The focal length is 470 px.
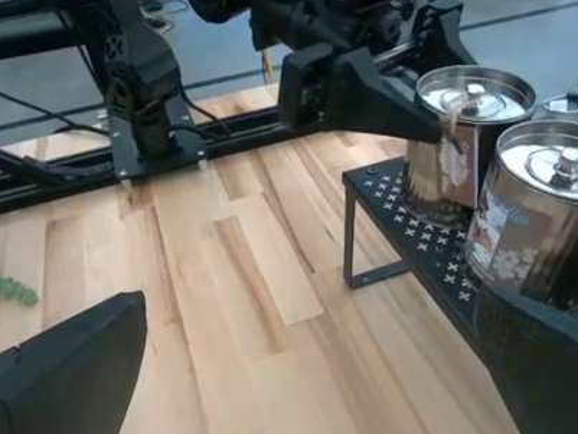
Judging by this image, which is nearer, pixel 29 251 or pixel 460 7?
pixel 460 7

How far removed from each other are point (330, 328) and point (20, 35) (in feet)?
3.147

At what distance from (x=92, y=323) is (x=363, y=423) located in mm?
343

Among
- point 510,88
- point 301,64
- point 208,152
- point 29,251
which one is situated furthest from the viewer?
point 208,152

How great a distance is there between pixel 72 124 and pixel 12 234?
25.1cm

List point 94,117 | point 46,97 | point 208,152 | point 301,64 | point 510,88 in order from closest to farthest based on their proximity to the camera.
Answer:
point 301,64
point 510,88
point 208,152
point 94,117
point 46,97

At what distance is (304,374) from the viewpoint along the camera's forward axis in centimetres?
41.2

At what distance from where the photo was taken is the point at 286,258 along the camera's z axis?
51.9 centimetres

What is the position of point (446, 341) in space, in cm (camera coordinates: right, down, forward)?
(14.3, 11.4, 43.1)

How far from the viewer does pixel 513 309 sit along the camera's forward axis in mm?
94

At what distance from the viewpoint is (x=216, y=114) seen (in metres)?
0.763

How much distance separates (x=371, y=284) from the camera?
48.5 centimetres

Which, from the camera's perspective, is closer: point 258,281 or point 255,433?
point 255,433

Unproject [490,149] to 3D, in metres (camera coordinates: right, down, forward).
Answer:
(0.124, -0.042, 0.294)

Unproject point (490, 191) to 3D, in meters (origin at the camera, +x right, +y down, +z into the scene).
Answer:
(0.112, -0.014, 0.265)

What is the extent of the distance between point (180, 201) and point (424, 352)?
0.349 m

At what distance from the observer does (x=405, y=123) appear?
304 mm

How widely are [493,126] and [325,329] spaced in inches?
9.65

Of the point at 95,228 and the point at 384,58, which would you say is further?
the point at 95,228

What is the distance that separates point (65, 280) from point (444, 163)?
1.375 feet

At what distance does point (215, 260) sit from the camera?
1.715ft

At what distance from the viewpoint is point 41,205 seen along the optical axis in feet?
2.015

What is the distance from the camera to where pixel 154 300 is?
0.484m
